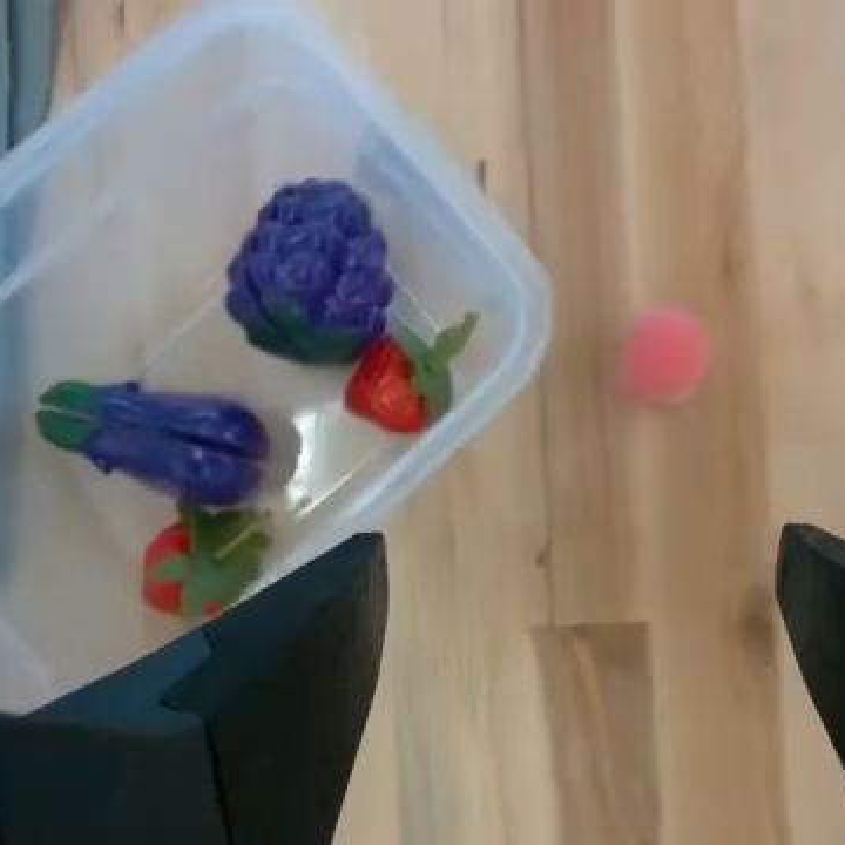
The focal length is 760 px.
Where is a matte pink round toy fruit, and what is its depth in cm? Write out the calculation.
Pixel: (667, 362)
Endpoints: (661, 402), (673, 311)
Span in pixels = sqrt((673 - 661)^2 + (402 - 311)^2) = 92 px
Physical span ≈ 3.0 cm
Depth = focal length * physical span / span in pixels = 760 * 3.0 / 92 = 24.8 cm
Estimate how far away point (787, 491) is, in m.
0.261
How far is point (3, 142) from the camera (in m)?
0.259
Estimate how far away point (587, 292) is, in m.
0.265
